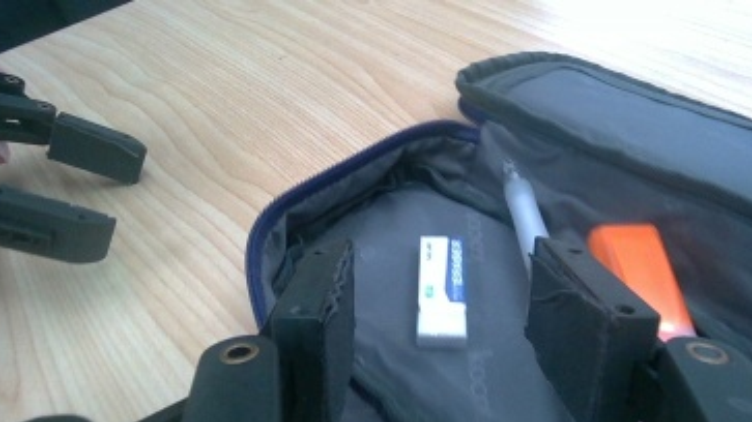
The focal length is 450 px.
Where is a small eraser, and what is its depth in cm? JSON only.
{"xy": [440, 327], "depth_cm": 16.3}
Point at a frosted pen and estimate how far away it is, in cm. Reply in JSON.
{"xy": [529, 224], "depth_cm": 17.7}
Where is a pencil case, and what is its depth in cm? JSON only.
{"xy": [630, 154], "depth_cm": 17.2}
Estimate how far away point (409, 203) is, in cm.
20.6
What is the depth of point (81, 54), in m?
0.33
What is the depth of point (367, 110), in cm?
26.4
